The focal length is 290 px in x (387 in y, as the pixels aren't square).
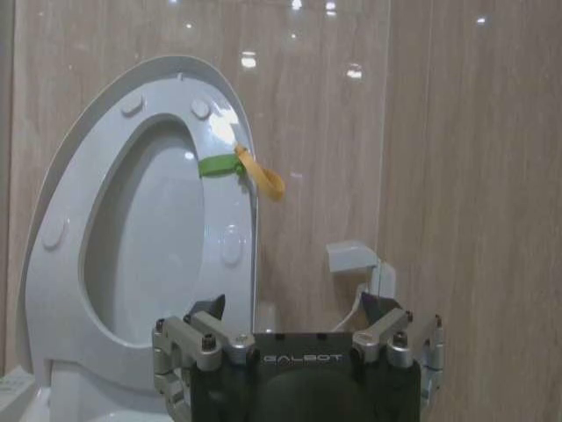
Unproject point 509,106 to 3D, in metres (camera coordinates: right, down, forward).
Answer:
(0.282, -0.101, 0.350)

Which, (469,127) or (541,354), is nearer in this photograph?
(541,354)

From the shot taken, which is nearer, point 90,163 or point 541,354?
point 541,354

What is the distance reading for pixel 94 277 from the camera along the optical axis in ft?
1.64

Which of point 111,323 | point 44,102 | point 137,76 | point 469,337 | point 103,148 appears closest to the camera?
point 469,337

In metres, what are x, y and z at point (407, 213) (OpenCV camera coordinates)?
(0.270, -0.003, 0.616)

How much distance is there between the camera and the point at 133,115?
0.54 meters

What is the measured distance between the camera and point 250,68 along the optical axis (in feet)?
2.71

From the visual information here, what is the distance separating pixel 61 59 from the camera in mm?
804

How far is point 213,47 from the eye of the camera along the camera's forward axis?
0.82 meters

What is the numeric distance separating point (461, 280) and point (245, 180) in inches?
13.96

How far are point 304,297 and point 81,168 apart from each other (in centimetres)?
58.8

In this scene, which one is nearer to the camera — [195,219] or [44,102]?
[195,219]

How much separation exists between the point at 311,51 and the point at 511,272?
2.180ft

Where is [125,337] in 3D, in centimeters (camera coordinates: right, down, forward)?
(-26.8, 15.5, 47.4)

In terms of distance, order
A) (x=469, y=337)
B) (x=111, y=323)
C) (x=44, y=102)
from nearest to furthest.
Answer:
(x=469, y=337) → (x=111, y=323) → (x=44, y=102)

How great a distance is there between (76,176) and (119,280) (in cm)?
17.0

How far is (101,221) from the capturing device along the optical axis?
1.711 ft

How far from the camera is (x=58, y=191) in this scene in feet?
1.70

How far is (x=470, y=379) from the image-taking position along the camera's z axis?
380mm

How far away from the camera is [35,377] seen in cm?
44.8

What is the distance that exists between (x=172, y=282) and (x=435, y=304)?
1.492 ft

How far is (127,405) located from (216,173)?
323mm
